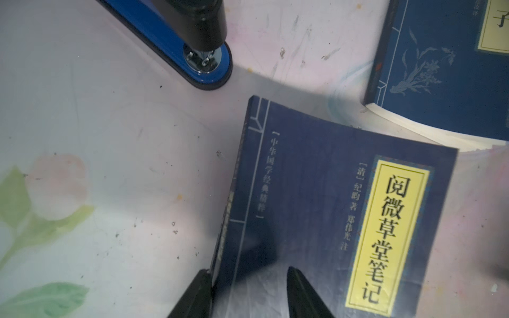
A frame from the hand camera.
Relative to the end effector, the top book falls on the right.
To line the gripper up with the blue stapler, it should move 3.3 centimeters left and 9.3 centimeters up.
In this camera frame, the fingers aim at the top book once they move up.
